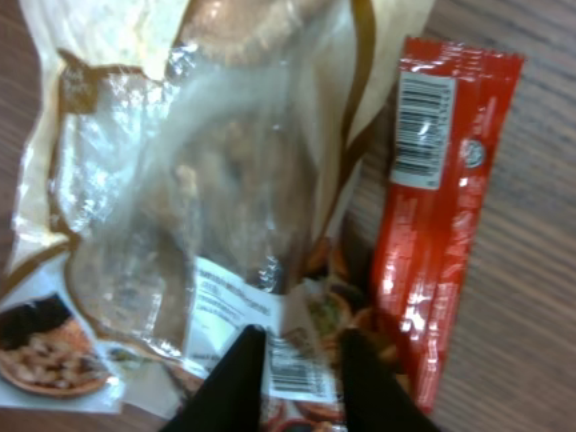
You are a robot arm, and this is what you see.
[request] How big is the gap between the gripper tips and the packet @ x=458, y=78?
[reply] approx. 84 mm
